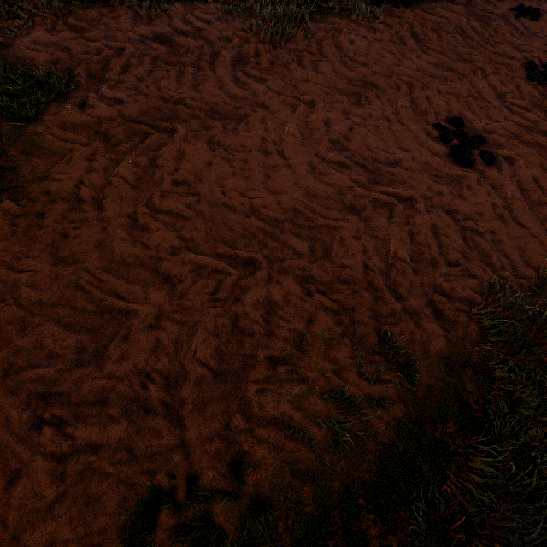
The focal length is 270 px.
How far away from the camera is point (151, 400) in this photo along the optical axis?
1.24 metres

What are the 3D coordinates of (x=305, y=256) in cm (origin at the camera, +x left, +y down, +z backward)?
(-21, -11, -176)

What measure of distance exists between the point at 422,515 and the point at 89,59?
13.5 ft

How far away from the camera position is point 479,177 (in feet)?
8.00

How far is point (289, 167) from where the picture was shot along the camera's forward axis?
2.19 m

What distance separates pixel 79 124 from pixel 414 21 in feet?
16.4

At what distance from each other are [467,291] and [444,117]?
216cm

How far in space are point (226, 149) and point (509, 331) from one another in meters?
2.31

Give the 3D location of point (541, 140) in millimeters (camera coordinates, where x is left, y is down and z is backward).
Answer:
(-2811, -1394, -2869)

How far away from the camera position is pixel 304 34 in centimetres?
348

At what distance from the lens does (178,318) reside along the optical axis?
1.46 metres

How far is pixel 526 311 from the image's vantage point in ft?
5.55

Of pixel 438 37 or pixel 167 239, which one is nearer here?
pixel 167 239

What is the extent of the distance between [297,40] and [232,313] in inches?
144

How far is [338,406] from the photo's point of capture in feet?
4.44

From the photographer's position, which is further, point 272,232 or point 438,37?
point 438,37

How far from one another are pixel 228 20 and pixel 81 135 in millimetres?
2707

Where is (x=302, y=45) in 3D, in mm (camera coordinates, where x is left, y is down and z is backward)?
(-345, -2746, -3297)

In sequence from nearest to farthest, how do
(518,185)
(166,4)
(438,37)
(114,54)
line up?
(518,185)
(114,54)
(166,4)
(438,37)

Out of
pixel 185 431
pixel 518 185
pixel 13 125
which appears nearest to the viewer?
pixel 185 431

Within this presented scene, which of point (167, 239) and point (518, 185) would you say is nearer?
point (167, 239)

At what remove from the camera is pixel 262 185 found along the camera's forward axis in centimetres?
205

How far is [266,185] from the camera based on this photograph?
2.06 metres
